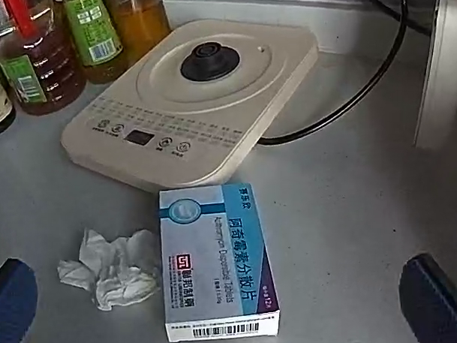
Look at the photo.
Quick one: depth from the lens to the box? Roughly 26.4 centimetres
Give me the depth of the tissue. Roughly 29.6 centimetres
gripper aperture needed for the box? Roughly 6.2 centimetres
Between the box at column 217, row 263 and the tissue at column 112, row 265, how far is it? Roughly 7.9 centimetres
